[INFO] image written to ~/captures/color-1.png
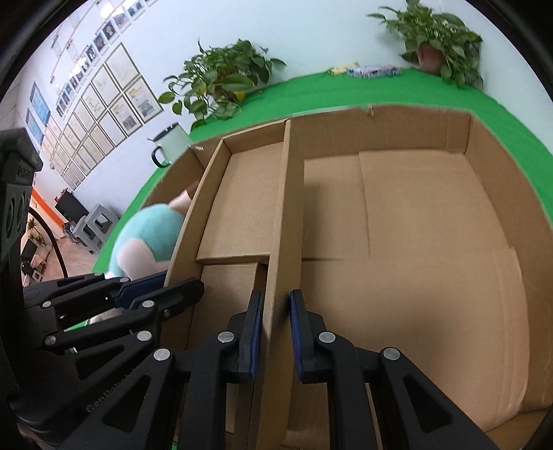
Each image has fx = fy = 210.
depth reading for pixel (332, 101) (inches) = 17.9
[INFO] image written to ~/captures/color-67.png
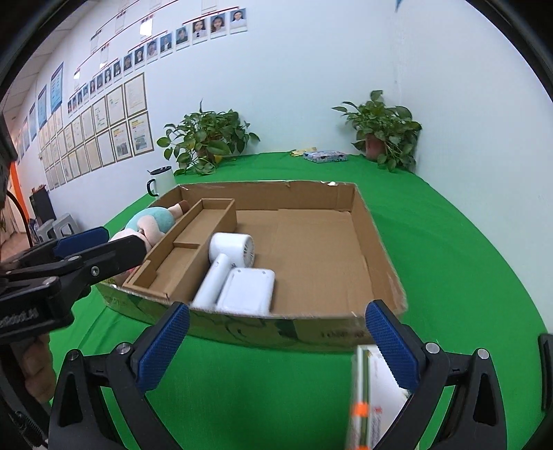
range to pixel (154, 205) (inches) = 16.5
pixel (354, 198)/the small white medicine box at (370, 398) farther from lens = pixel (354, 198)
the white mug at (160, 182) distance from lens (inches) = 24.2
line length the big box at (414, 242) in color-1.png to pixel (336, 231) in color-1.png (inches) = 3.1
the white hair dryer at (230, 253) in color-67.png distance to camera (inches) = 12.1
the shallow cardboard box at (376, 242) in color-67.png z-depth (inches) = 11.2
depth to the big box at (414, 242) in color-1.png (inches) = 6.6
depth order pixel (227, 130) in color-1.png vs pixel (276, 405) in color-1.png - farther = pixel (227, 130) in color-1.png
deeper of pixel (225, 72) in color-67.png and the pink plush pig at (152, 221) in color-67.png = pixel (225, 72) in color-67.png
